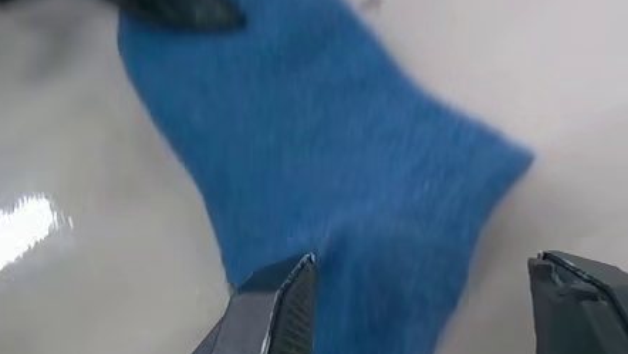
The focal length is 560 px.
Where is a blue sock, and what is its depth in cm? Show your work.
Pixel: (310, 144)
Edges: (222, 256), (392, 59)
Apparent size = sqrt((392 - 222)^2 + (256 - 59)^2) = 260 px
Real size ≈ 8.4 cm
Depth = focal length * real size / apparent size = 560 * 8.4 / 260 = 18.1 cm
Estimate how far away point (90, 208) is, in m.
0.182
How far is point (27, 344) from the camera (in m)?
0.164
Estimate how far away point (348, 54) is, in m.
0.182
